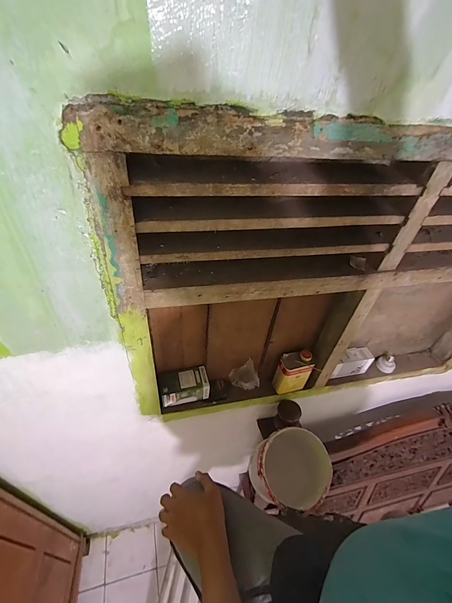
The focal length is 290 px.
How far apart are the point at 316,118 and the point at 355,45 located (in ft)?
0.29

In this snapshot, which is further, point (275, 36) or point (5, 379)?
point (5, 379)

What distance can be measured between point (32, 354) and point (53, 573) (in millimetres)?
1509

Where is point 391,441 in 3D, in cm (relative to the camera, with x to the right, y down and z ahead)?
(79.4, 66.9, 139.9)

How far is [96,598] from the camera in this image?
6.265 ft

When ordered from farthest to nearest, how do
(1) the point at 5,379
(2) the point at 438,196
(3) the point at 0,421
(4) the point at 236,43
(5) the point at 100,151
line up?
(3) the point at 0,421 → (1) the point at 5,379 → (2) the point at 438,196 → (5) the point at 100,151 → (4) the point at 236,43

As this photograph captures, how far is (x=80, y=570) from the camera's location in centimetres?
191.1

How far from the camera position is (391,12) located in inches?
14.53

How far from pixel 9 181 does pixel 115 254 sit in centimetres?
17.5

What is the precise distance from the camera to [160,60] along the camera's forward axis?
1.153 ft

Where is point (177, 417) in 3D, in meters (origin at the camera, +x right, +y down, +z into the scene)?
(-0.170, 0.407, 1.023)

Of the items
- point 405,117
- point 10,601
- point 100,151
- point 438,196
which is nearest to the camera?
point 100,151

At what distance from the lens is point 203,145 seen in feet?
1.41

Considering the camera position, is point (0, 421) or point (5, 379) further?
point (0, 421)

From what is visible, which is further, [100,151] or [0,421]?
[0,421]

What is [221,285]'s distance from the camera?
25.14 inches

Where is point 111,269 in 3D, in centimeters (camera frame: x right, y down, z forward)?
(-21.3, -6.0, 54.3)

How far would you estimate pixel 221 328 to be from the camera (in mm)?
871

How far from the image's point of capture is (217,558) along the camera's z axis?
0.46m

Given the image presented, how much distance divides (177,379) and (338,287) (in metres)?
0.57

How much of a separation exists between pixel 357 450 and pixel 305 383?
0.60m

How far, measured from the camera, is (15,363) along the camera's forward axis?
2.190ft

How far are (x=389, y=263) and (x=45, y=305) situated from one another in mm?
764
